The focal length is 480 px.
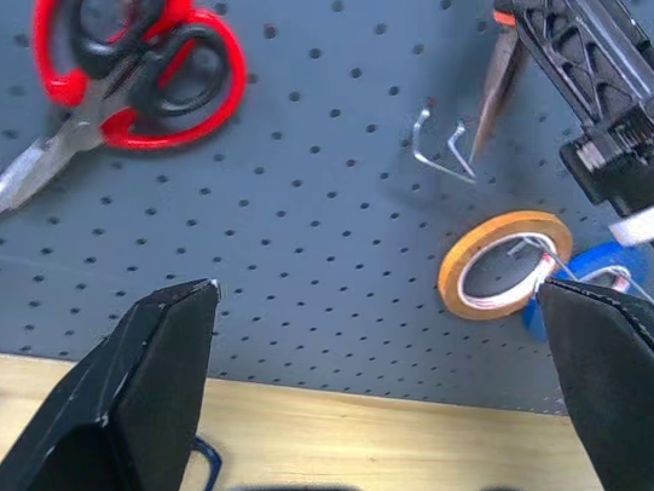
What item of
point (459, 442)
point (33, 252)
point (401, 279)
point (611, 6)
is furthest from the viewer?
point (459, 442)

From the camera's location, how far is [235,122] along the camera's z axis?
0.255 metres

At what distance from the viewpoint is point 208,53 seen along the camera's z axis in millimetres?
226

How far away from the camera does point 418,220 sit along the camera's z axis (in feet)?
1.052

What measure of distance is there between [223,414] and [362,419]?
0.425ft

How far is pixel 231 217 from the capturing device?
295 millimetres

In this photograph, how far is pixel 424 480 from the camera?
408 millimetres

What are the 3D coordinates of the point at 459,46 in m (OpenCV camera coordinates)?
(0.069, -0.104, 0.248)

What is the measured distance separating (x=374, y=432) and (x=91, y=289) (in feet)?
0.870

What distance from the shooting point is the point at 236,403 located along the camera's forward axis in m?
0.389

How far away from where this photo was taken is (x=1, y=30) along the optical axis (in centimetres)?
21.0

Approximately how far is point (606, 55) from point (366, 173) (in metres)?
0.154

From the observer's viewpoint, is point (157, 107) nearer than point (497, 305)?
Yes

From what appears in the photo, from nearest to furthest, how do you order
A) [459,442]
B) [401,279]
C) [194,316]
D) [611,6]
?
[194,316]
[611,6]
[401,279]
[459,442]

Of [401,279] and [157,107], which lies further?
[401,279]

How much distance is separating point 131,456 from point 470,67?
9.86 inches

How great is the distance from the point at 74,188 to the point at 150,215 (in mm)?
42

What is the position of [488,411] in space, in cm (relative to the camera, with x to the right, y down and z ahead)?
(17.6, 18.1, 51.0)

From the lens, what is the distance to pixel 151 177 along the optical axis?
0.877 feet

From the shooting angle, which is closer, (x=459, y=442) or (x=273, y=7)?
(x=273, y=7)

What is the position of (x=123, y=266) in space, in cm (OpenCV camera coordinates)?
(-12.9, 1.4, 30.7)

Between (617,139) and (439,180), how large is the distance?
0.142m

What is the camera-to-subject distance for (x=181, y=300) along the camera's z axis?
8.7 cm
